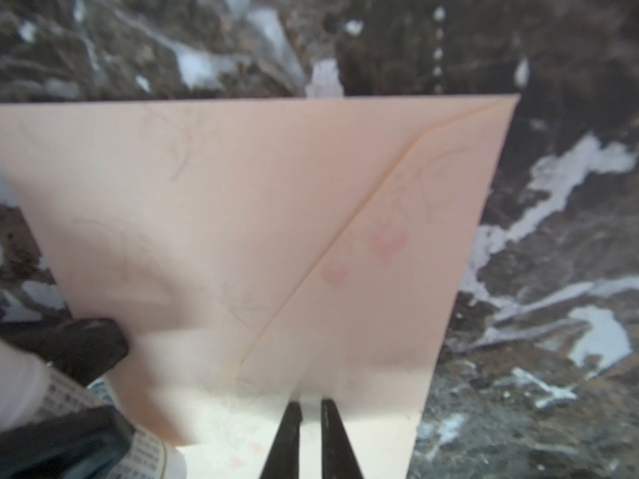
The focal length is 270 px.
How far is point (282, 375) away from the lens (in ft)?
0.284

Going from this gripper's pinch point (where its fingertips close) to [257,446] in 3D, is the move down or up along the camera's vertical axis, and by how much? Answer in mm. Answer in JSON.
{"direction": "down", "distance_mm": 26}

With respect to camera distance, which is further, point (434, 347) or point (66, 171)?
point (434, 347)

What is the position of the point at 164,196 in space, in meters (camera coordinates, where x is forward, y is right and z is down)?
(0.062, -0.037, -0.009)

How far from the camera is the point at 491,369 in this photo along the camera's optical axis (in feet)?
0.286

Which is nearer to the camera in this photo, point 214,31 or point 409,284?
point 214,31

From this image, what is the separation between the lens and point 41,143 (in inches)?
2.27

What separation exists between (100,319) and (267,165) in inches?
2.64

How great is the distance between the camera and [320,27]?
0.165 feet

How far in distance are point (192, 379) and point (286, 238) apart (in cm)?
6.0

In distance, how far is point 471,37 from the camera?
0.051 metres

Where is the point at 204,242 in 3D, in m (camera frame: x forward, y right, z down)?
(0.067, -0.029, 0.001)

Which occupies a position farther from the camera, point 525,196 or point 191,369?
point 191,369

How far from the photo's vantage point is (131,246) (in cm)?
6.7

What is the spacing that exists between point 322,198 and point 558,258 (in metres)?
0.061

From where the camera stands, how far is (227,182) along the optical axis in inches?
2.38

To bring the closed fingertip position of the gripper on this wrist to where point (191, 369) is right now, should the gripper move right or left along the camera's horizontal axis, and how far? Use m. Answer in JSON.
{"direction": "left", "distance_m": 0.037}

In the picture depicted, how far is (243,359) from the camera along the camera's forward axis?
8.4cm

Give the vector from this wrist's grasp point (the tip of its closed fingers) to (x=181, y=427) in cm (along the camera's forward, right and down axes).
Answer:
(0.6, -4.8, 1.6)

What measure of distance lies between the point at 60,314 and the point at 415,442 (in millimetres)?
130

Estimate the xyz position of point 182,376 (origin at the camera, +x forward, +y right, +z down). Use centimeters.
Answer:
(8.8, -4.6, 4.3)

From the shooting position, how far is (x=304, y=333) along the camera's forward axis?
7.9cm

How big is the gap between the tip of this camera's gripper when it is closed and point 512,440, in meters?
0.079

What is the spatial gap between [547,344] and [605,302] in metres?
0.018

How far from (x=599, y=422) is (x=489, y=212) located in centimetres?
9.2
